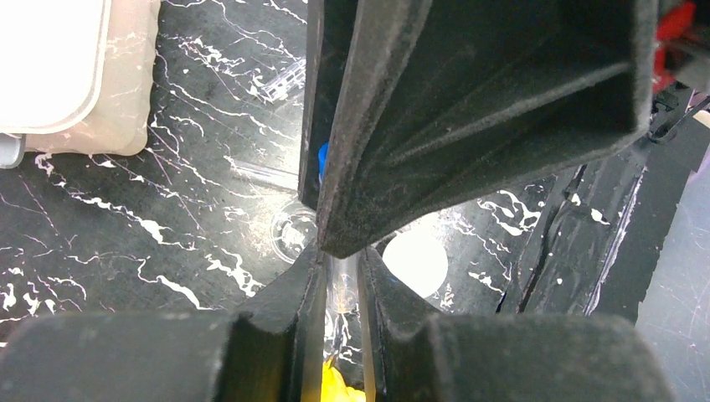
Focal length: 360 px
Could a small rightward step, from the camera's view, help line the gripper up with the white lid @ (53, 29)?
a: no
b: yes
a
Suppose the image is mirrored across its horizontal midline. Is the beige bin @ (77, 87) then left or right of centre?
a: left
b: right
a
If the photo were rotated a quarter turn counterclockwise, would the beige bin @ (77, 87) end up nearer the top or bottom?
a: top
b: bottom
b
